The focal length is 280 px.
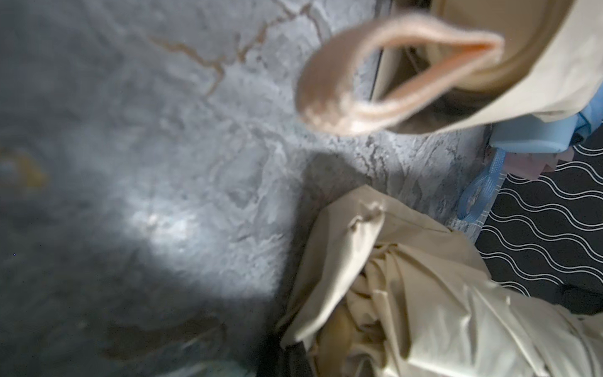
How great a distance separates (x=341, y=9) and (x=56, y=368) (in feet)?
0.27

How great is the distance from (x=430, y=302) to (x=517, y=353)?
0.094 ft

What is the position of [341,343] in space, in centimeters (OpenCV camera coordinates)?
(1.2, 4.6, 8.7)

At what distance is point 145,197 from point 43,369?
0.096 feet

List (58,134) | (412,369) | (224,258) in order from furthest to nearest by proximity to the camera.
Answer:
(412,369) → (224,258) → (58,134)

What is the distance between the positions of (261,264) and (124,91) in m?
0.05

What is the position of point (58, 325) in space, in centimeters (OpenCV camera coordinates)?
(-3.7, 2.0, 4.0)

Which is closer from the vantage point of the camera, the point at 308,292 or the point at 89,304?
the point at 89,304

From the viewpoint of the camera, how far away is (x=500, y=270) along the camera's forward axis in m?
0.62

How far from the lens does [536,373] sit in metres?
0.09

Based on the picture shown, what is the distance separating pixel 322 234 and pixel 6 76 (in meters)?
0.07

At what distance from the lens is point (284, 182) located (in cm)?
6.8

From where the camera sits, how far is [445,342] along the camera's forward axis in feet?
0.28

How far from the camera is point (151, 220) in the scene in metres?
0.05

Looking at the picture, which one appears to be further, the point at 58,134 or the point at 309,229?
the point at 309,229

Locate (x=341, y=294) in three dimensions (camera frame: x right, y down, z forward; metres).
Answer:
(0.012, 0.030, 0.084)

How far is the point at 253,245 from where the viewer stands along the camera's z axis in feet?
0.22

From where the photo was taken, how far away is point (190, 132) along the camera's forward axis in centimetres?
4.7

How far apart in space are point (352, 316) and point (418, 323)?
0.066 ft

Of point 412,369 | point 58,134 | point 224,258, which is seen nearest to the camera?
point 58,134

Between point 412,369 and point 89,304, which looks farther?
point 412,369

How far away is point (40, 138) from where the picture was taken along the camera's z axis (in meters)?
0.03

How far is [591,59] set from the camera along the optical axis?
81 mm
